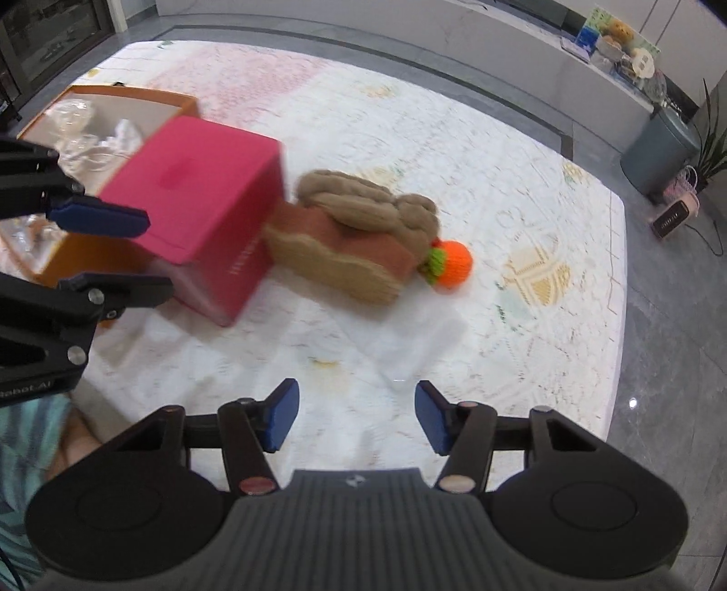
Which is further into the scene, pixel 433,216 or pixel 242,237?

Pixel 433,216 is more distant.

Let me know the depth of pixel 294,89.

415 millimeters from the camera.

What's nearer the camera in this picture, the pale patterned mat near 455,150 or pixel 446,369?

Pixel 446,369 sits closer.

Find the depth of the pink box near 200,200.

I'd say 193 millimeters.

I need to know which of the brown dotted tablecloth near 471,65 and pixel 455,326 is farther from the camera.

I can't find the brown dotted tablecloth in this picture.

